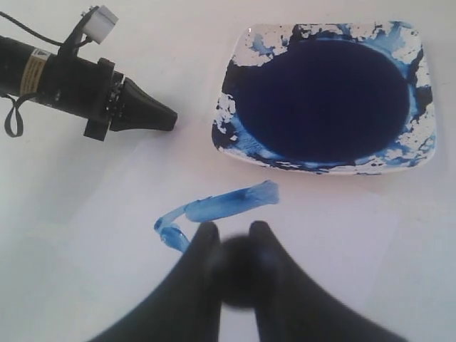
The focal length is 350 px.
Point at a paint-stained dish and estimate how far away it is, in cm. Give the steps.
Position in the image: (328, 97)
Opposite edges: (218, 102), (431, 96)
Apparent size = √((431 − 218)² + (102 − 96)²) = 213 px
Real size ≈ 24.4 cm
Depth = focal length × real size ÷ apparent size = 350 × 24.4 ÷ 213 = 40.1 cm
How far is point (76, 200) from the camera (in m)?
0.41
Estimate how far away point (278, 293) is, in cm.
7.5
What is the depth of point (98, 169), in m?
0.43
